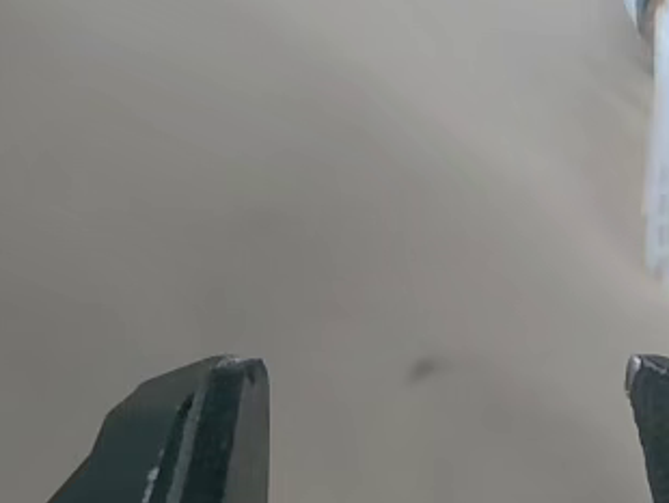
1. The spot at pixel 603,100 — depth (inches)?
approximately 6.9in
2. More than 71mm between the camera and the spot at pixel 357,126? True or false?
true
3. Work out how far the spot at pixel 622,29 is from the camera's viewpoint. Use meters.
approximately 0.185m
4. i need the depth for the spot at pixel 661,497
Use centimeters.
approximately 8.7cm
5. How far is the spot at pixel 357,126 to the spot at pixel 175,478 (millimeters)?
approximately 114mm
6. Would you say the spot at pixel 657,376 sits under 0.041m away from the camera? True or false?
false
